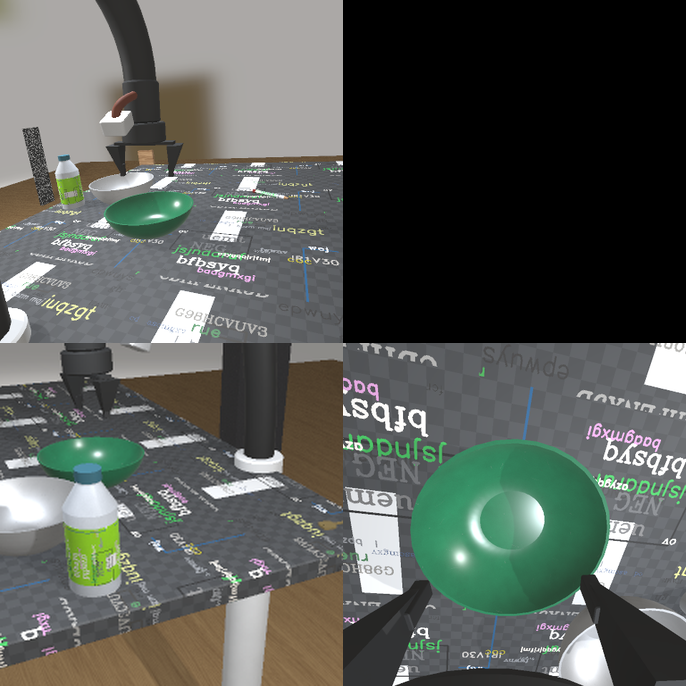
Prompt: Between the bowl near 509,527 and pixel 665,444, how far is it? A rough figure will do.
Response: roughly 8 inches

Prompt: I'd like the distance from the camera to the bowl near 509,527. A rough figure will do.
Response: roughly 9 inches

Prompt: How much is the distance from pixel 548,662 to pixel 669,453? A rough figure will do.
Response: roughly 14 inches

